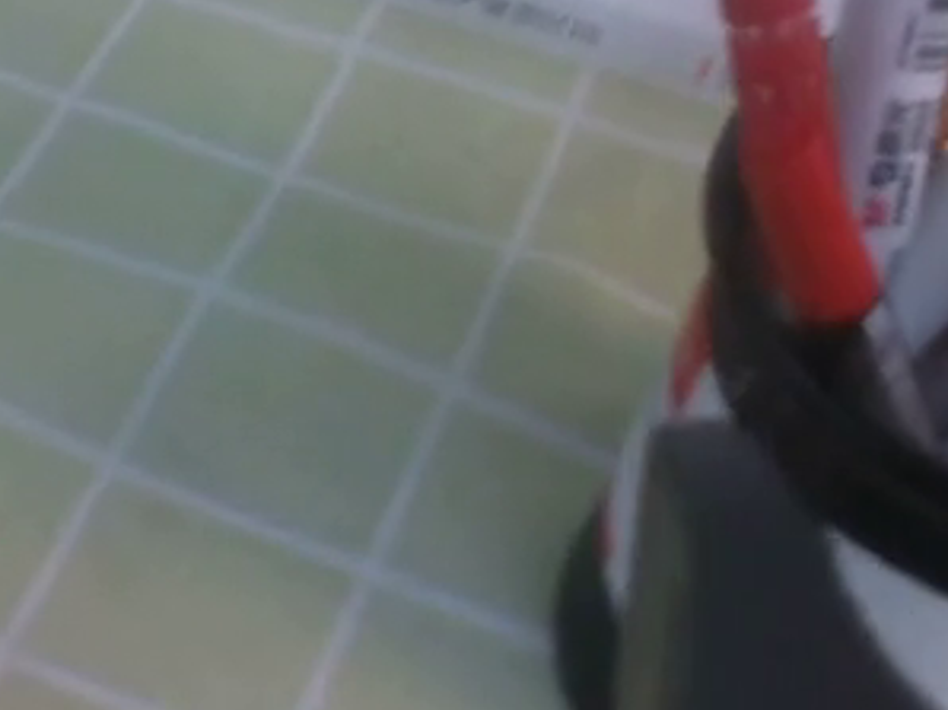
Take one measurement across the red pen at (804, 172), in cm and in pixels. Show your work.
Real size: about 1.1 cm
Endpoints: (744, 188), (840, 164)
Size in the image = sqrt((840 - 744)^2 + (188 - 164)^2) = 99 px
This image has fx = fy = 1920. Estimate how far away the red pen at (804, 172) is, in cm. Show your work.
Distance = focal length * real size / size in the image = 1920 * 1.1 / 99 = 21.3 cm
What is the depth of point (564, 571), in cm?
32.0
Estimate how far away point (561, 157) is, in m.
0.388
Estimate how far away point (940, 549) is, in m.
0.227
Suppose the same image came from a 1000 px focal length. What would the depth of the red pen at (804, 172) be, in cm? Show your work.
Distance = focal length * real size / size in the image = 1000 * 1.1 / 99 = 11.1 cm
